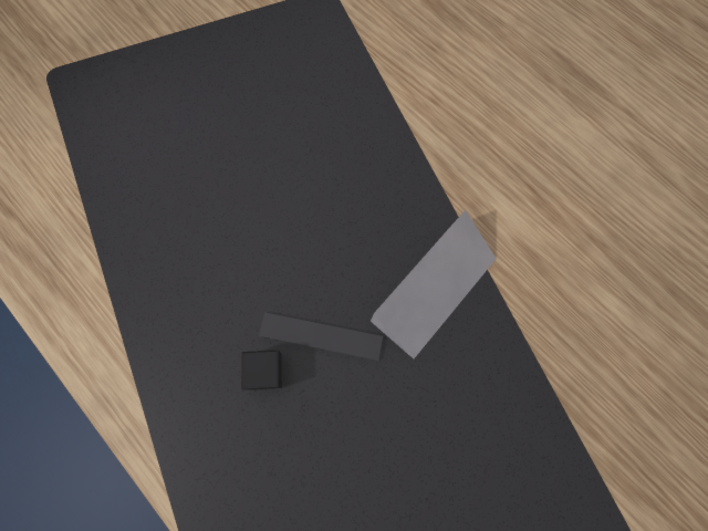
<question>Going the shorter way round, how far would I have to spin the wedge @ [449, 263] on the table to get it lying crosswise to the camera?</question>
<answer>49 degrees</answer>
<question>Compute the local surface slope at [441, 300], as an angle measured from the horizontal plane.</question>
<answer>36 degrees</answer>
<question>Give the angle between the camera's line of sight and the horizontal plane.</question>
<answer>72 degrees</answer>
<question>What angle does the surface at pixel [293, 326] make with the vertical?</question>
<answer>90 degrees</answer>
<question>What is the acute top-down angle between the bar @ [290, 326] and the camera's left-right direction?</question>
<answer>11 degrees</answer>
